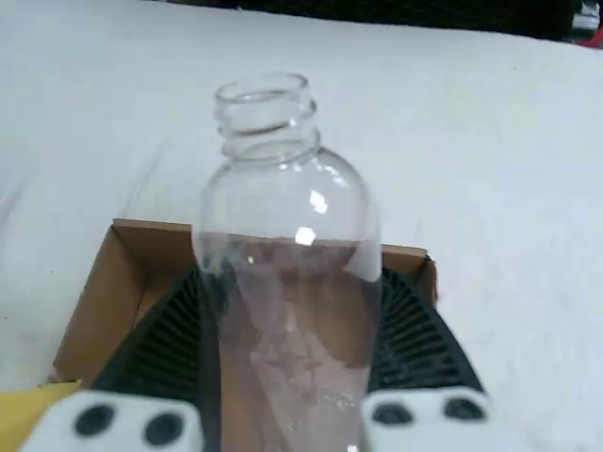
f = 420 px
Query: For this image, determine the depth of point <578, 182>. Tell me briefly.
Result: The camera sees point <578, 182> at a depth of 27.5 cm.
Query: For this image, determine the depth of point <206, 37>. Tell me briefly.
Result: The camera sees point <206, 37> at a depth of 38.4 cm.
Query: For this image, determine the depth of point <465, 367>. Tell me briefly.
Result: The camera sees point <465, 367> at a depth of 9.0 cm.
